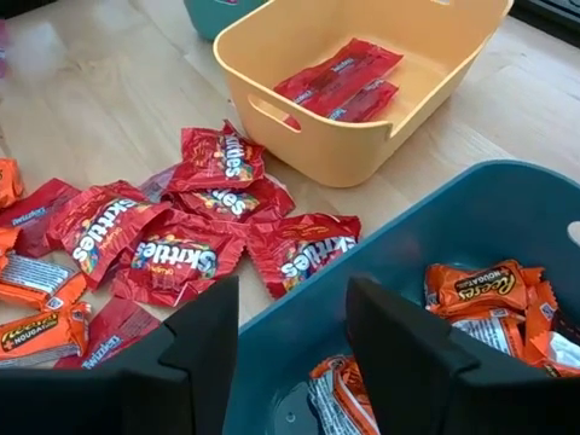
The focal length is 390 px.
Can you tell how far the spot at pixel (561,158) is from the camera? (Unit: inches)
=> The depth is 12.5 in.
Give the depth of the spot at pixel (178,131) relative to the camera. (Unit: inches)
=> Roughly 13.3 in.
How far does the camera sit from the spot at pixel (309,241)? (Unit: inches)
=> About 10.1 in.
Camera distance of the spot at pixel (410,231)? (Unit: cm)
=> About 20.7 cm from the camera.
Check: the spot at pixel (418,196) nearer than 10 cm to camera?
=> no
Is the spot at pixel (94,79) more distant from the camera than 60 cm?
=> no
